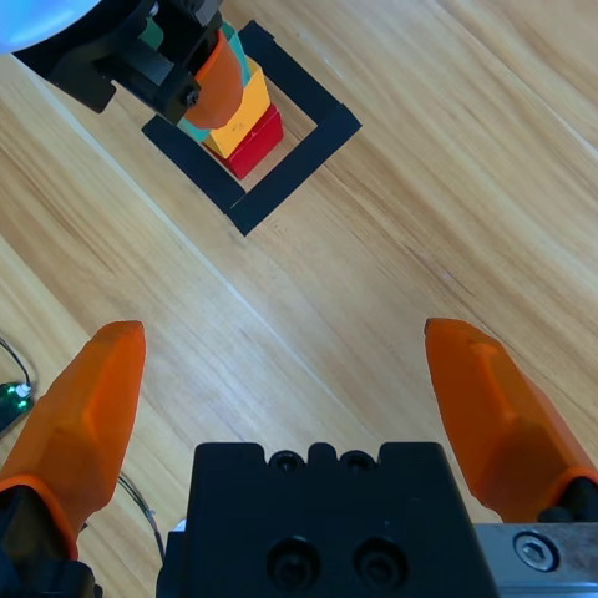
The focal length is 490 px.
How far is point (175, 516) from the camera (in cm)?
31.1
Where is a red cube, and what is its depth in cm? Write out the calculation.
Location: (259, 133)
Edges: (230, 172), (281, 115)
Apparent span = √((281 − 230)² + (172 − 115)²) = 76 px
Physical span ≈ 4.4 cm
Depth = focal length × physical span ÷ apparent span = 490 × 4.4 ÷ 76 = 28.4 cm
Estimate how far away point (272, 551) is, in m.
0.066
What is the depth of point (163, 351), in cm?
31.6
